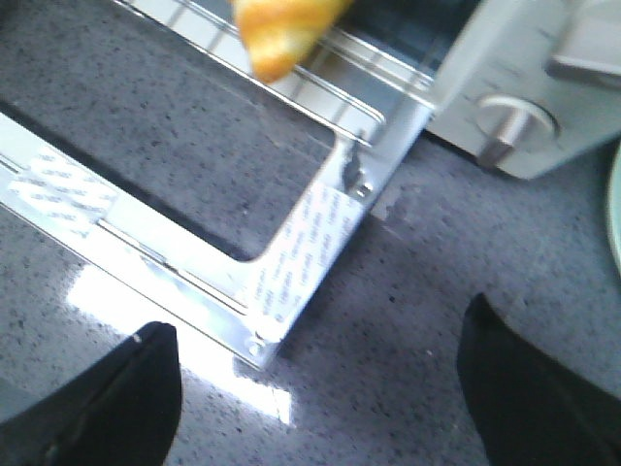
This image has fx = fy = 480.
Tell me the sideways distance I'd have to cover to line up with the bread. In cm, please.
1.5 cm left

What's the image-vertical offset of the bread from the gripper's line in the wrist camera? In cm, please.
7.5 cm up

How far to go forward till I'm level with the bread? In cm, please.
11.3 cm

